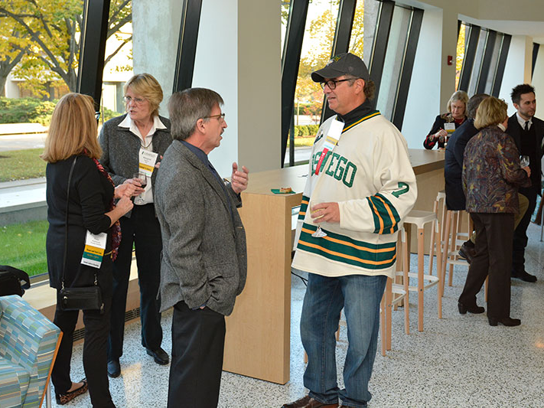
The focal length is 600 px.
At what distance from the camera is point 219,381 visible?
222cm

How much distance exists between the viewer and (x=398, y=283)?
15.4 ft

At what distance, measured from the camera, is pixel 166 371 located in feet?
11.3

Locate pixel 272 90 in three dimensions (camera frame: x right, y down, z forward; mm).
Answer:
(0, -1050, 5528)

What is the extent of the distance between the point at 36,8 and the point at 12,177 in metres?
1.14

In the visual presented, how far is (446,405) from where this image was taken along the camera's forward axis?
3.02 metres

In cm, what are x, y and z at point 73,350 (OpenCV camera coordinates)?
(-124, 92, 376)

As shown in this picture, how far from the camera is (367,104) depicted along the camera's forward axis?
105 inches

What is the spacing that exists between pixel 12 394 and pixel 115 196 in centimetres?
98

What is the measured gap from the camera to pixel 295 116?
703 centimetres

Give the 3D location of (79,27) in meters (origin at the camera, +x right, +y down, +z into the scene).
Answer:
(-1.39, -1.27, 4.35)

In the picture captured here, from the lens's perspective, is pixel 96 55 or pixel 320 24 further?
pixel 320 24

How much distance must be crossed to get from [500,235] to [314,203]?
2.05 meters

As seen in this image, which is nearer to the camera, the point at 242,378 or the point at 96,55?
the point at 242,378

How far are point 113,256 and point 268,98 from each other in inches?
115

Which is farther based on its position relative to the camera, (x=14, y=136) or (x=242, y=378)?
(x=14, y=136)

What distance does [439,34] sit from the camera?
945 centimetres

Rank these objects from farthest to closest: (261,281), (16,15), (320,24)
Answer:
1. (320,24)
2. (16,15)
3. (261,281)

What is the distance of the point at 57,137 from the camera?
8.57 ft

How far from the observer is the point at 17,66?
4.00 m

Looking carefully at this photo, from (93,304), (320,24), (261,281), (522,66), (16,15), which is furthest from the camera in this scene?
(522,66)

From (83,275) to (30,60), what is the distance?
2.05m

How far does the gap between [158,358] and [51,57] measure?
223cm
